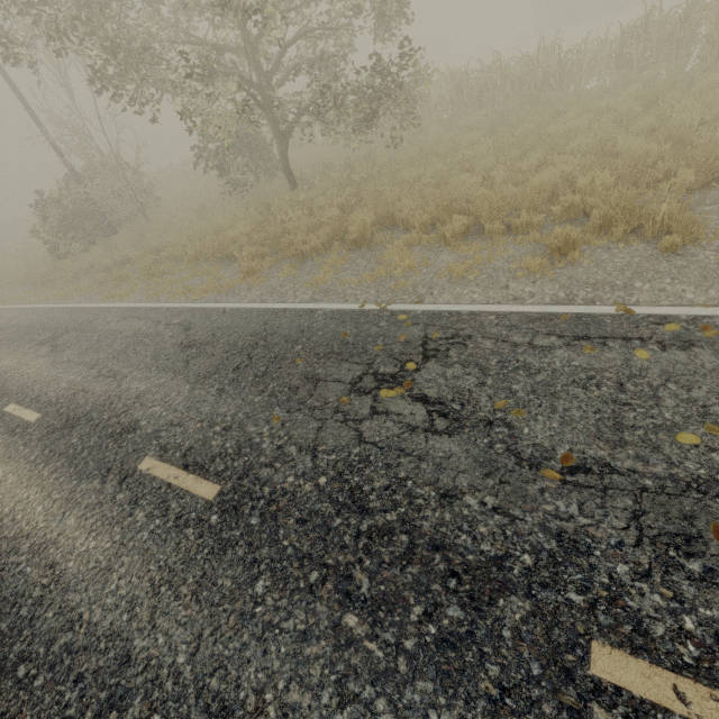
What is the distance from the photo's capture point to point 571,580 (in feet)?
8.06

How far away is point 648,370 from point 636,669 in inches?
100

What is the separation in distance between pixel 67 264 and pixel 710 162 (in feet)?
68.3

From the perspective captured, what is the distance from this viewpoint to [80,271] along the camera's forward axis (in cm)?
1531

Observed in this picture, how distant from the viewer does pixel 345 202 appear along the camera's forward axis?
1063 cm

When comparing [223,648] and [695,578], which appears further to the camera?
[223,648]

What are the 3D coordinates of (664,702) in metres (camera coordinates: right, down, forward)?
(1.65, 1.86, 1.95)

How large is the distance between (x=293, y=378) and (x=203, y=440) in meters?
1.42

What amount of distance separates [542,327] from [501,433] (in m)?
1.72

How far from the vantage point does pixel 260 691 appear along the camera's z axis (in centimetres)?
254

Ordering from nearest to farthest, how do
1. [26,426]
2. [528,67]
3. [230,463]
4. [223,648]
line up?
[223,648]
[230,463]
[26,426]
[528,67]

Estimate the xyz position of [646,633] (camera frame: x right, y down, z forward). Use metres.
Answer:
(1.72, 1.64, 2.16)

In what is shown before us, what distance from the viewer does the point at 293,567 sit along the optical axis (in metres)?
3.10

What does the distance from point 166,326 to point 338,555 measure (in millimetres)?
6834

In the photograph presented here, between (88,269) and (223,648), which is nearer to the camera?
(223,648)

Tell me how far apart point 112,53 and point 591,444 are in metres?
13.3

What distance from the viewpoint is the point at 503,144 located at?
9.94 m

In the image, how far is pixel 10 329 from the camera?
1160 cm

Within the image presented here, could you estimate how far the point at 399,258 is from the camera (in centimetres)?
734

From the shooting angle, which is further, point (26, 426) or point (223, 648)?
point (26, 426)

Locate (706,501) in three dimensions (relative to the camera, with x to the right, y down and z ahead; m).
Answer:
(2.47, 1.01, 2.56)

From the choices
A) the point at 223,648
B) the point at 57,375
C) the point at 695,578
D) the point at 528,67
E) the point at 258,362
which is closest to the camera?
the point at 695,578

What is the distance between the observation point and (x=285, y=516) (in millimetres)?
3490
